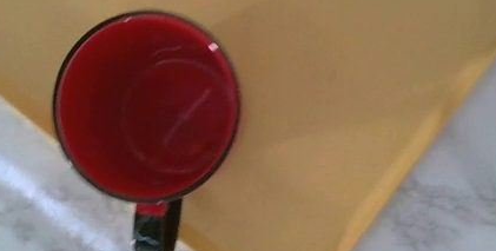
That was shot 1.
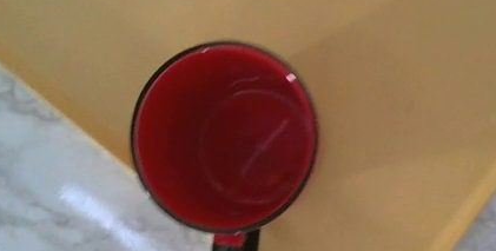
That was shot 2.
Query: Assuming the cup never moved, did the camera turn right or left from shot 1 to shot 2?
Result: left
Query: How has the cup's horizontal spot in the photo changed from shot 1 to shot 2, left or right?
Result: right
